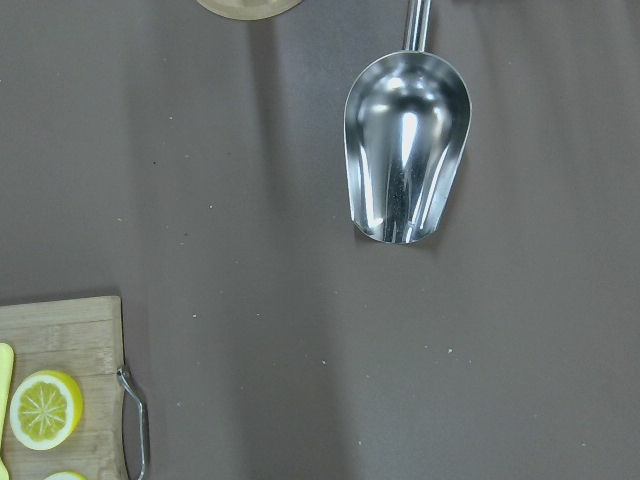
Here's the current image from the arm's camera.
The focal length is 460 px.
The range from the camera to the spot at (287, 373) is 15.1 inches.
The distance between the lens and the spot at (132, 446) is 15.4 inches.
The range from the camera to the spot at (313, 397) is 14.9 inches.
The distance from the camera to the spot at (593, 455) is 13.8 inches.
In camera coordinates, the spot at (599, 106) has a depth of 14.9 inches.
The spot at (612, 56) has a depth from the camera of 15.0 inches.
